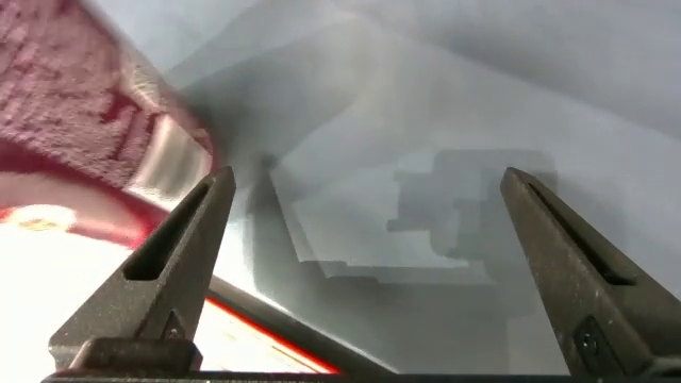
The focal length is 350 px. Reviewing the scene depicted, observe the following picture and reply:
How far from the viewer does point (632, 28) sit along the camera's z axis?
0.167 meters

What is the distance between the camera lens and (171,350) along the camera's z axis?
0.202ft

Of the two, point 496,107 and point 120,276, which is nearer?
point 120,276

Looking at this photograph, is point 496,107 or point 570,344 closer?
point 570,344

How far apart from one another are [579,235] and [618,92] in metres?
0.111

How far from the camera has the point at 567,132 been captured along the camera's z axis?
5.98 inches

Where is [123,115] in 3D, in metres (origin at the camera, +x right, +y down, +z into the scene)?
(-0.058, -0.021, 0.094)

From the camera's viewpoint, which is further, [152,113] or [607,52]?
[607,52]

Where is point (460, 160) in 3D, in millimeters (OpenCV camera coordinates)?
(52, -13, 149)

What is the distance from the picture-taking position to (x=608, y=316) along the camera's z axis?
7.0 centimetres

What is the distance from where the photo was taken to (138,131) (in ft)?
0.326

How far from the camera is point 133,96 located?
0.317 ft

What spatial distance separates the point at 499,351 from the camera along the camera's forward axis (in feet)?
0.412

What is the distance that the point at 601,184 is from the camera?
0.473 ft

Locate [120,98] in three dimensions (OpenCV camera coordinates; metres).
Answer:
(-0.058, -0.025, 0.093)

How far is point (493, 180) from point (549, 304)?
0.210 feet

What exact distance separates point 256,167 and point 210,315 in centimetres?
6.3

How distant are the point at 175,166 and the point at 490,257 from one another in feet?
0.395

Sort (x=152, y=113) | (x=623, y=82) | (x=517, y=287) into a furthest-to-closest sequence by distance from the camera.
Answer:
(x=623, y=82) → (x=517, y=287) → (x=152, y=113)

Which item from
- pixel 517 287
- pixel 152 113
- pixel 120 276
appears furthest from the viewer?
pixel 517 287

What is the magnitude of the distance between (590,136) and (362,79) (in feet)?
0.339

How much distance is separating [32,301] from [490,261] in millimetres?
197

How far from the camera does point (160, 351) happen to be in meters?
0.061
